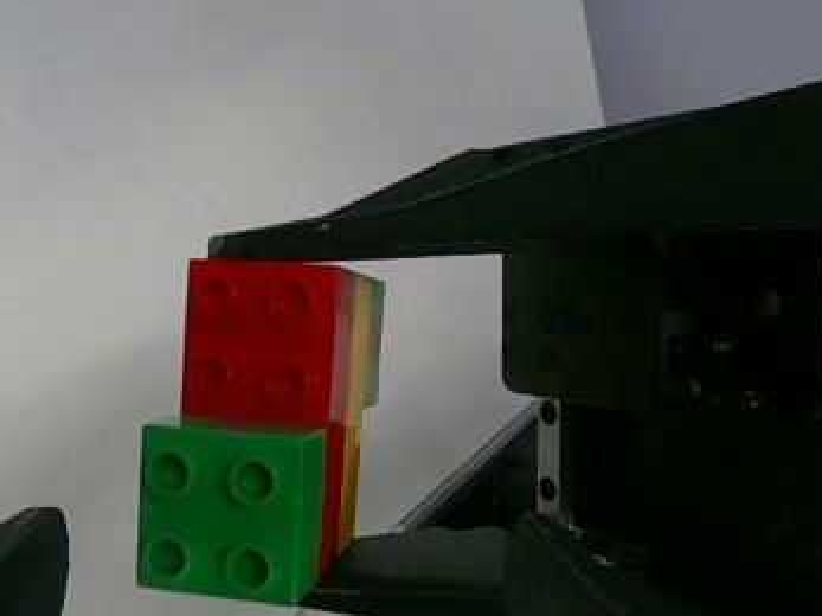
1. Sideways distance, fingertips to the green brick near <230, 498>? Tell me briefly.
Roughly 9 millimetres to the left for the green brick near <230, 498>.
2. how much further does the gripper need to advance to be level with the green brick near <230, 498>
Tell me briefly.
Around 14 millimetres to go.
